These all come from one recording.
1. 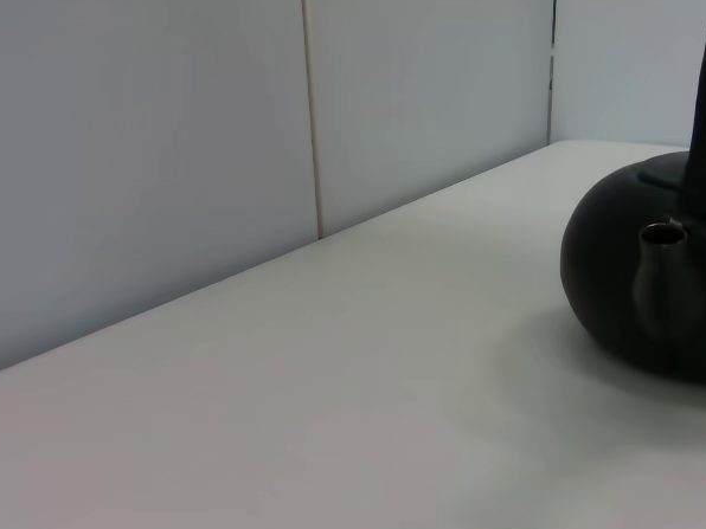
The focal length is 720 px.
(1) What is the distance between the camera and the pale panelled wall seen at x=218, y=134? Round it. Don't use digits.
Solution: Eighteen inches
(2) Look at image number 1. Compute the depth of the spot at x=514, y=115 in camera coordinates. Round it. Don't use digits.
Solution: Thirty inches
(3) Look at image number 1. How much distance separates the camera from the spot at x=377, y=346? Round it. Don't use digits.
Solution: Fifteen inches
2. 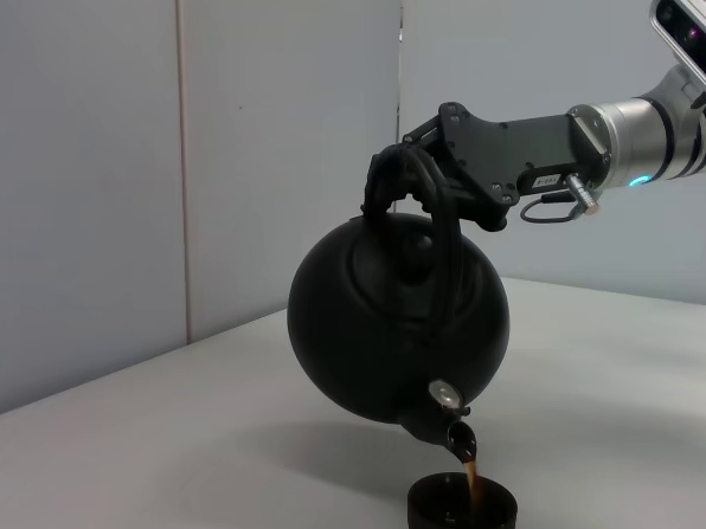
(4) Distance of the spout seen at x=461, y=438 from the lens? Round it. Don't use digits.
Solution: Thirteen inches
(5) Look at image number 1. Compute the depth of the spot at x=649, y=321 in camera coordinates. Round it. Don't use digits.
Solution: Eleven inches
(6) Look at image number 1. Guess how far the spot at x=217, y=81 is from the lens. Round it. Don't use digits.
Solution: Eighteen inches
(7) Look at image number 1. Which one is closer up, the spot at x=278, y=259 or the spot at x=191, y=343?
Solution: The spot at x=191, y=343
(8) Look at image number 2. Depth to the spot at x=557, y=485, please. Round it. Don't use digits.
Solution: Sixteen inches
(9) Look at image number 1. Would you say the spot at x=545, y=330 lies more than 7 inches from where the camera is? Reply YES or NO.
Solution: YES
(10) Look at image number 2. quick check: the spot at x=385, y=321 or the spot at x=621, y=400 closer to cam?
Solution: The spot at x=385, y=321
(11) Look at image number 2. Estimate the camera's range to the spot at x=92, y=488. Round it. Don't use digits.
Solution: Sixteen inches
